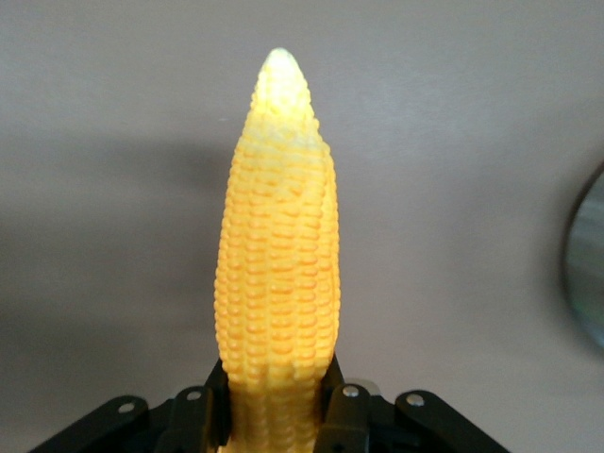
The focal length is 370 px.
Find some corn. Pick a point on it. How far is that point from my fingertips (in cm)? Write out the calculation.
Where the fingertips would meet: pixel (280, 360), depth ≈ 16.4 cm
Corn: pixel (277, 274), depth ≈ 12.1 cm
Ahead = object depth - fingertip depth = 12.1 - 16.4 = -4.3 cm
Right of the fingertips ≈ 0.2 cm
Down from the fingertips ≈ -4.4 cm
Straight-line distance = √(ahead² + right² + down²) = √((-4.3)² + 0.2² + (-4.4)²) = 6.2 cm
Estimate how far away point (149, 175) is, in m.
0.299
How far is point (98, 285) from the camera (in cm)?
32.4
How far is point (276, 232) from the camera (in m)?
0.121
